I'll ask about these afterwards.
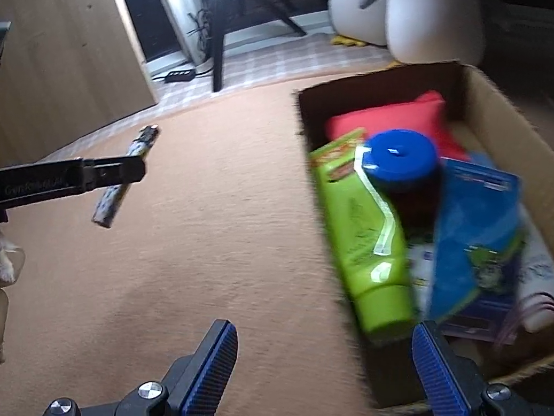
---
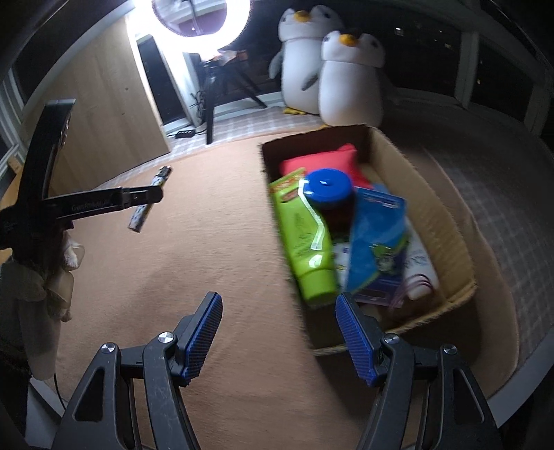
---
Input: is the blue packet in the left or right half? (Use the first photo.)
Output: Right
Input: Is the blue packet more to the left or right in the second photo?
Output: Right
